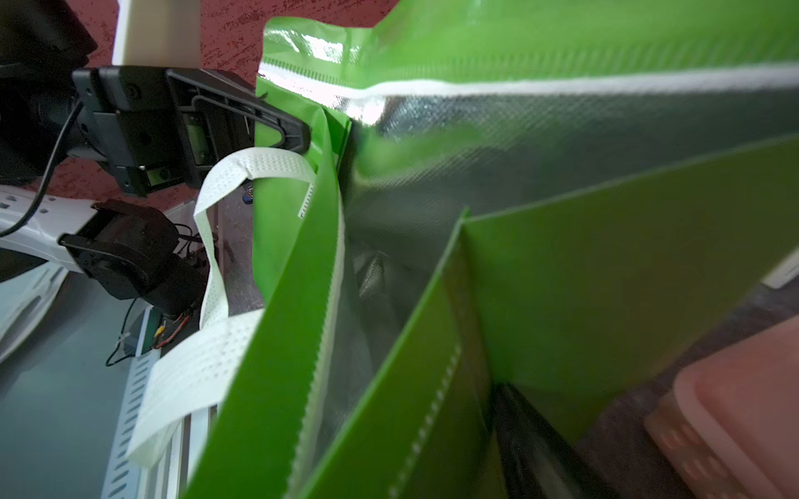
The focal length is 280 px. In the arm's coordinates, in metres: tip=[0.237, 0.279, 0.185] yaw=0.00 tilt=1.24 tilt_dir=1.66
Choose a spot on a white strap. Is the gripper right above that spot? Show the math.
White strap: at (251, 163)
Going straight down, the gripper lands at: (459, 478)
Offset right in the image: about -0.061 m
Offset up in the image: about 0.087 m
Image right, in the arm's axes = (cos(yaw), sin(yaw)) = (cos(0.00), sin(0.00)) = (1.000, 0.000)
Image up, in the arm's axes = (-sin(yaw), cos(yaw)) = (0.000, 1.000)
Move = offset right * image right + offset up * image up = -0.061 * (1.000, 0.000) + 0.087 * (0.000, 1.000) = (-0.061, 0.087) m
New position = tip + move = (0.237, 0.279) + (-0.061, 0.087) = (0.176, 0.366) m
Distance to move = sqrt((-0.061)^2 + 0.087^2) = 0.106 m
Lined up (within 0.02 m)? 0.106 >= 0.02, so no
